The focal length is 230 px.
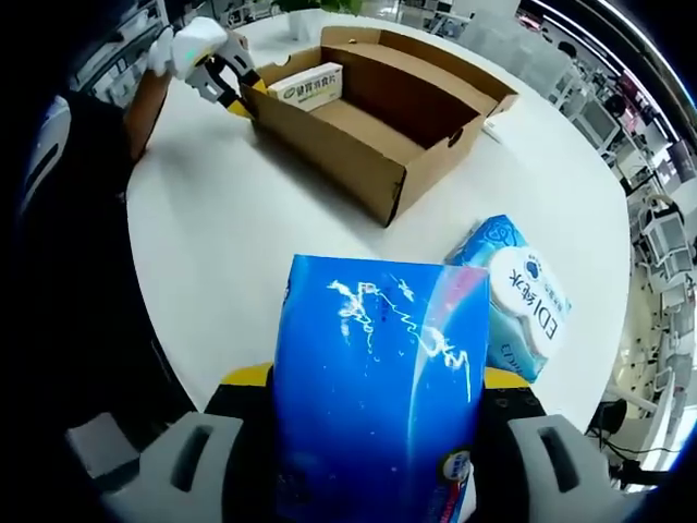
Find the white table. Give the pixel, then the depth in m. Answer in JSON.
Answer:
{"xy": [240, 251], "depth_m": 0.217}

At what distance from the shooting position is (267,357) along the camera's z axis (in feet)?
0.616

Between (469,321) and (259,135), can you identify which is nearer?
(469,321)

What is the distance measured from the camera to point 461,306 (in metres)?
0.080

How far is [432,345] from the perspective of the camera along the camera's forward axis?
7.5 cm

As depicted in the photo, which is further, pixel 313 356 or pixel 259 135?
pixel 259 135

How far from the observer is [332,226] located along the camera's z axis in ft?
0.765

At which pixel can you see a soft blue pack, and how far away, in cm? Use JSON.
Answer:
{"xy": [376, 381], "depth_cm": 7.1}

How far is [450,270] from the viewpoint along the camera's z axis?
0.281ft

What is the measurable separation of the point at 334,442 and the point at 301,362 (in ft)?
0.106

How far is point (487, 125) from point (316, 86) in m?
0.306

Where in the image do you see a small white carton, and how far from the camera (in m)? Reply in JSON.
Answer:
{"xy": [307, 86], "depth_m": 0.247}

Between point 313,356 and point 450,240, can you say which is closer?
point 313,356

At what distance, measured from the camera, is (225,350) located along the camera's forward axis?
7.27 inches

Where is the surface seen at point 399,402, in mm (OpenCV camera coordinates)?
(12, 46, 67)

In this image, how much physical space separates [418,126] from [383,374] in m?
0.303

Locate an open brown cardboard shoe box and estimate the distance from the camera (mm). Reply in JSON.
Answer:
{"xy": [369, 121], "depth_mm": 289}

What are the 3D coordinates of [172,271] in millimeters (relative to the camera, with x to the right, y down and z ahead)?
(-229, 6, 202)

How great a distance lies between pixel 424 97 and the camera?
223 millimetres

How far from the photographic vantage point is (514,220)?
259 mm

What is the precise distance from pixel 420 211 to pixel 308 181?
0.438 feet
